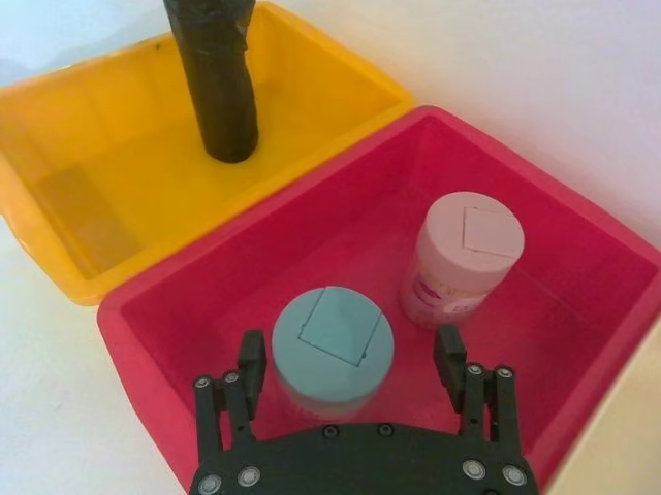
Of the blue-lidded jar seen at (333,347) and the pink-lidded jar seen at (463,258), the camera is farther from the pink-lidded jar.
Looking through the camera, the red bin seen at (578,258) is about ten inches away.
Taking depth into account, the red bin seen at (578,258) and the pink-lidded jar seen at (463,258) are four inches apart.
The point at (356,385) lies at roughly six inches from the camera.
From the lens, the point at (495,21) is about eleven inches away.
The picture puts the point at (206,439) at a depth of five inches.
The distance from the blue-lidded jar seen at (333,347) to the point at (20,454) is seven inches.
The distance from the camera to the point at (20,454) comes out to eight inches.
